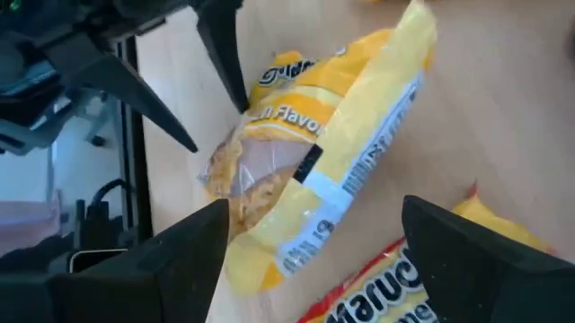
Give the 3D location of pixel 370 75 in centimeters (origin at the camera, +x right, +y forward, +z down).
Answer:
(2.8, 9.7, -2.9)

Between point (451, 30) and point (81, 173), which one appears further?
point (81, 173)

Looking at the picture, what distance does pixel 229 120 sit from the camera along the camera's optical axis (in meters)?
0.224

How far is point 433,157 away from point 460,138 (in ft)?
0.053

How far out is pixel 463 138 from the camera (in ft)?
0.495

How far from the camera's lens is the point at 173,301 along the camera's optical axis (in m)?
0.063

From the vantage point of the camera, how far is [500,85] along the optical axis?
0.148 m

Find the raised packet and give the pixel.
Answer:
(332, 179)

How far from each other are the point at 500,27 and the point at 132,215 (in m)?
0.285

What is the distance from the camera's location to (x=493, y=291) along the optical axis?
65 mm

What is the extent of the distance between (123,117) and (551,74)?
1.052 feet

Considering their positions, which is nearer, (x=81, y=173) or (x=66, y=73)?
(x=66, y=73)

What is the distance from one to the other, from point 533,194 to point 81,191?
35.4 centimetres

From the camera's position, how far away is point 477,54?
0.513 feet

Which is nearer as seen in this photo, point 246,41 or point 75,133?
point 246,41

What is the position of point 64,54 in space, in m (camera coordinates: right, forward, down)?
(-0.106, 0.137, -0.052)

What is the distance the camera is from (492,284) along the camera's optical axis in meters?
0.065

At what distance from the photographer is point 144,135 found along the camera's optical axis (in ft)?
0.875
